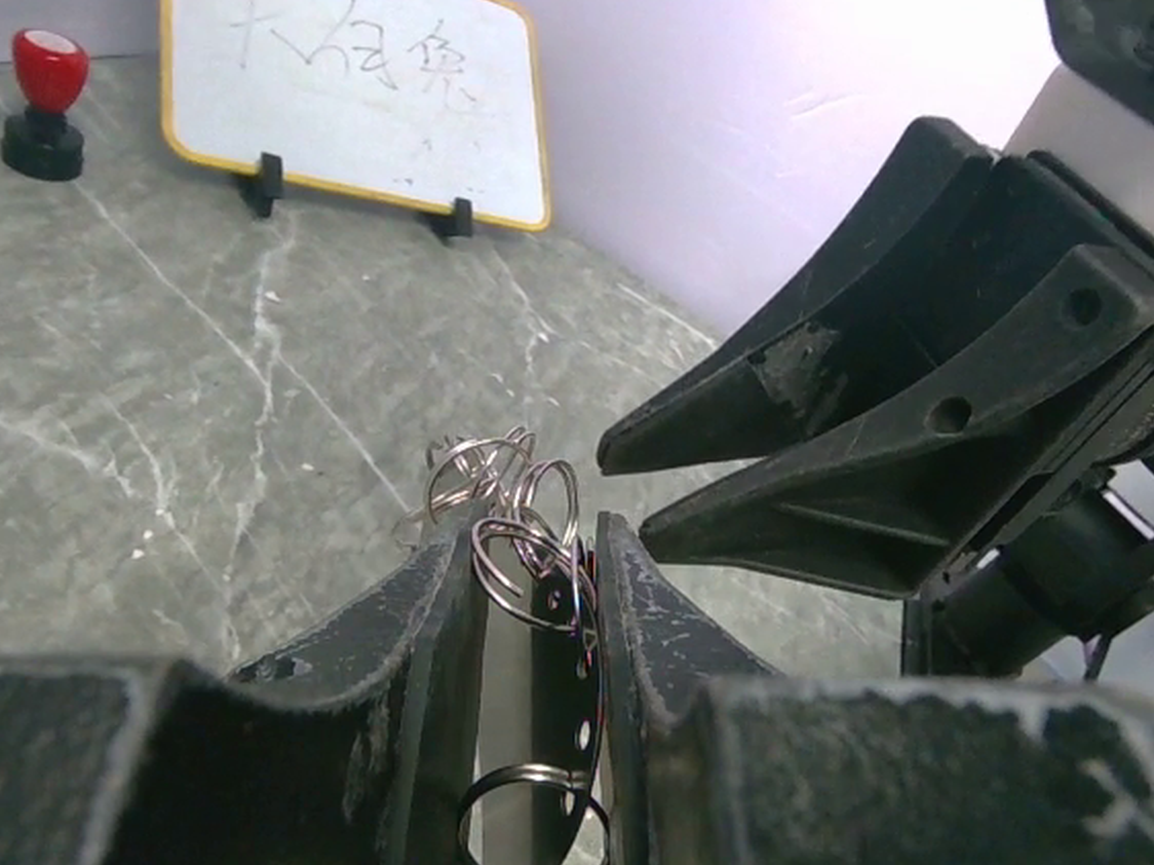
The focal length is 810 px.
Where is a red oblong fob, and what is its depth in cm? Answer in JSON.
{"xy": [52, 64], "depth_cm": 42.9}
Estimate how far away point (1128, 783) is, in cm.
3.1
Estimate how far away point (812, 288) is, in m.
0.21
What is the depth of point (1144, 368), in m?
0.17
